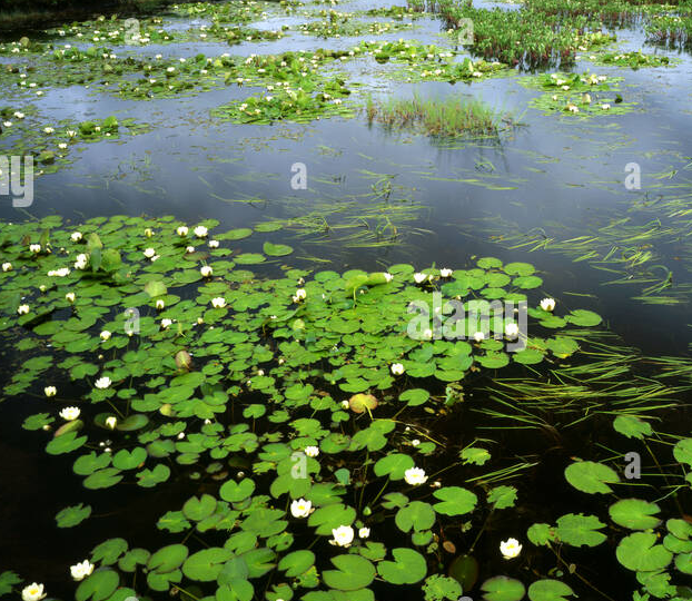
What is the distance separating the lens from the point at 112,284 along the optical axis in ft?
22.0

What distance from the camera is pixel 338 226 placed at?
25.5 ft

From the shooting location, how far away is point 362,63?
52.3ft

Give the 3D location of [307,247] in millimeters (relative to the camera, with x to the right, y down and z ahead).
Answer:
(-352, -542, 7285)

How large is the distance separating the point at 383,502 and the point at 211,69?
13566 millimetres

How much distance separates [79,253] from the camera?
738cm

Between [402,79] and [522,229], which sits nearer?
[522,229]

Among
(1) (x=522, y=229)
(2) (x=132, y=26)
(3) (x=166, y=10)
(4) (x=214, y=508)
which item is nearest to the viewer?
(4) (x=214, y=508)

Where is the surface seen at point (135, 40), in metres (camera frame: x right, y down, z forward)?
(-5.34, -6.80, 19.33)

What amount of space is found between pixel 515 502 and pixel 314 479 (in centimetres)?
126

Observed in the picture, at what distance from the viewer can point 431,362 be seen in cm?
502

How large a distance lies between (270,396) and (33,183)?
255 inches

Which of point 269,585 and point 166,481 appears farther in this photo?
point 166,481

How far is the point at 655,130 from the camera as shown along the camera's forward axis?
10.4 metres

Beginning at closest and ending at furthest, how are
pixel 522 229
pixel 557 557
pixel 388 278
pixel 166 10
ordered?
pixel 557 557 → pixel 388 278 → pixel 522 229 → pixel 166 10

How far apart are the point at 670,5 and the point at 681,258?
21.6 meters

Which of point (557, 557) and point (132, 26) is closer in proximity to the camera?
point (557, 557)

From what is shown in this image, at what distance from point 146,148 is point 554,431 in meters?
8.61

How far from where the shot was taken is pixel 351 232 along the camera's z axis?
24.9 ft

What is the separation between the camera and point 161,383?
5115 mm

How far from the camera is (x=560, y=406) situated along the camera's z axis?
4.39m

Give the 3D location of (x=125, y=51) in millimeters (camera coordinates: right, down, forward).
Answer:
(-5224, -6048, 18017)

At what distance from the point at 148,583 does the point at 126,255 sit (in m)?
4.56
